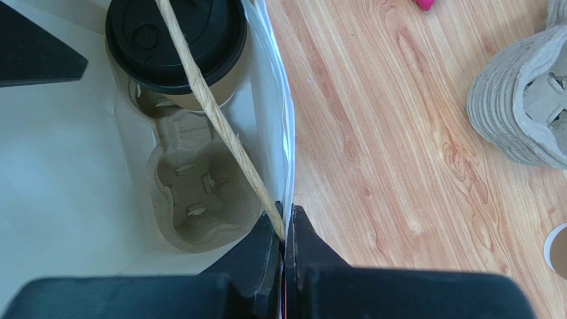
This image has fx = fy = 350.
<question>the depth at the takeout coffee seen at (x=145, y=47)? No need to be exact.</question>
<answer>21 cm</answer>
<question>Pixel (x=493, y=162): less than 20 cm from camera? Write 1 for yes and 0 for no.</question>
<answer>0</answer>
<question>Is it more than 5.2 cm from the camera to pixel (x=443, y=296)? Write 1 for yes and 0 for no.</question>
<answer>0</answer>
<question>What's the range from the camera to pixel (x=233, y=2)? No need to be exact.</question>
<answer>22 cm</answer>
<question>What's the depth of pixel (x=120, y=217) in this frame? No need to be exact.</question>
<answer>30 cm</answer>
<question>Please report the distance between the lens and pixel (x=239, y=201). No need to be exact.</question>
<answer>35 cm</answer>
